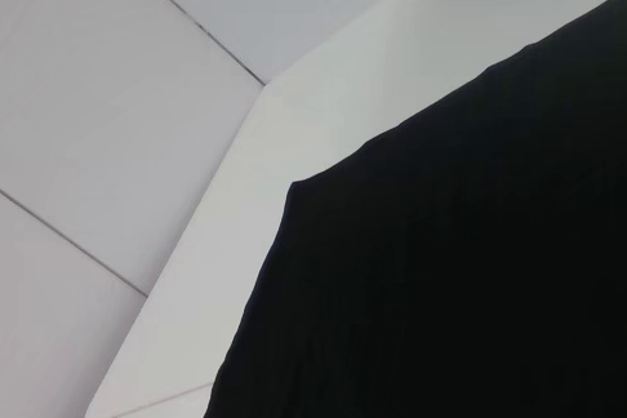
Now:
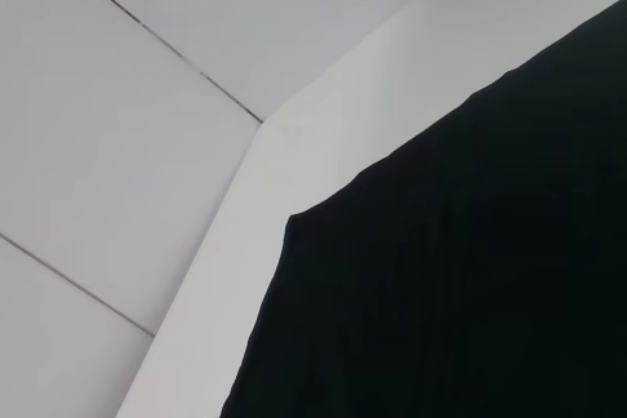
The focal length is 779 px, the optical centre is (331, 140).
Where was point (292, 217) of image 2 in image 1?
[294, 184]
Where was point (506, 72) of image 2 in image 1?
[526, 46]
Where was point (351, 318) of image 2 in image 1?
[356, 291]
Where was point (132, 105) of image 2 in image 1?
[131, 59]
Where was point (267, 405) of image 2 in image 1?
[264, 375]
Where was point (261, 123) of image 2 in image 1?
[263, 86]
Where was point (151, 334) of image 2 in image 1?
[144, 294]
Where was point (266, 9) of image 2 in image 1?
out of view
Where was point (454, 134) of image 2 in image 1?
[470, 108]
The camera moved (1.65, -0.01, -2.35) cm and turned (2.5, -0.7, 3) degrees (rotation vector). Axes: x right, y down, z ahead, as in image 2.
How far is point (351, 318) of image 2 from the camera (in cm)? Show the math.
Match in image 1: (356, 291)
Lens distortion: small
Corrected for the turn = (356, 291) rotated by (-2.5, 0.7, -3) degrees = (375, 325)
Parallax in x = 375 − 351 = 24 px
Pixels from centre = 375 − 331 = 44 px
Depth = (focal length × move right − pixels from centre × move ahead) ÷ parallax = (779 × 1.65 − 44 × (-2.35)) ÷ 24 = (1285.35 − (-103.4)) ÷ 24 = 1388.75 ÷ 24 = 57.9 cm
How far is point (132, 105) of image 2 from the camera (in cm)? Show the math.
Match in image 1: (131, 59)
Lens distortion: small
Corrected for the turn = (131, 59) rotated by (-2.5, 0.7, -3) degrees = (139, 104)
Parallax in x = 139 − 132 = 7 px, too small to triangulate
Depth by eye ≈ 110.2 cm
